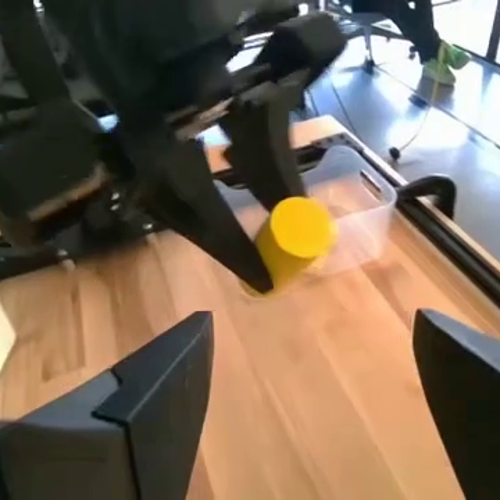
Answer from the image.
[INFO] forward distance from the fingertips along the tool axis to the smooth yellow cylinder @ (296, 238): 9.6 centimetres
